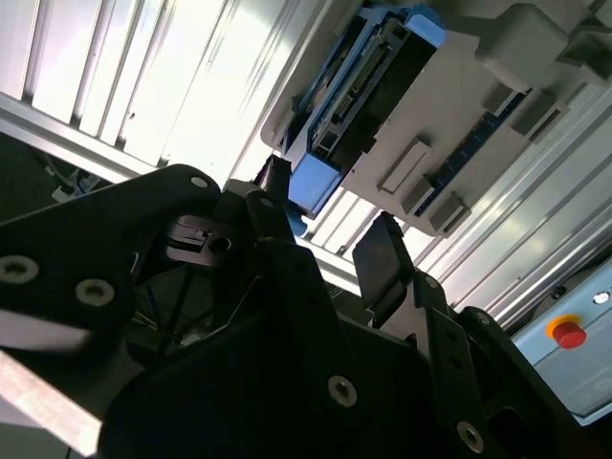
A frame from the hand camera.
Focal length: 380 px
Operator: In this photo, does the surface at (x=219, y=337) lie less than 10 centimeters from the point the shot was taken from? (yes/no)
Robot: yes
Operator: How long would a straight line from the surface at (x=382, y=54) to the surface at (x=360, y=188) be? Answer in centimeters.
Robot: about 20 centimeters
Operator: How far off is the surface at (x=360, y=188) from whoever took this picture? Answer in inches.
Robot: about 14 inches
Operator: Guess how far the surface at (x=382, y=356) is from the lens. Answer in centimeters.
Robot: about 9 centimeters
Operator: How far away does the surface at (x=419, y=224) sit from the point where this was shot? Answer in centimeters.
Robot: about 38 centimeters
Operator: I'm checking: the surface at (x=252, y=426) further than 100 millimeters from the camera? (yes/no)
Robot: no
